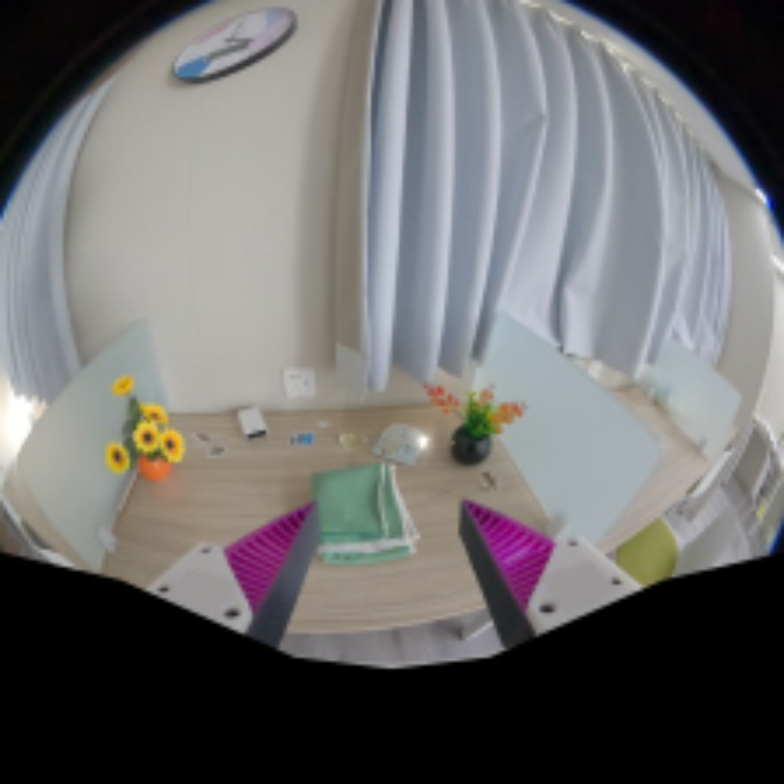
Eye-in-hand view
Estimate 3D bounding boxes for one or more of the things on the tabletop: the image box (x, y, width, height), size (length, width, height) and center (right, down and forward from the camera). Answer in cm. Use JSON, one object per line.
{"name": "green folded cloth", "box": [312, 462, 101, 102], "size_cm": [20.4, 16.4, 3.9], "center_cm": [-6.8, 24.1, 57.0]}

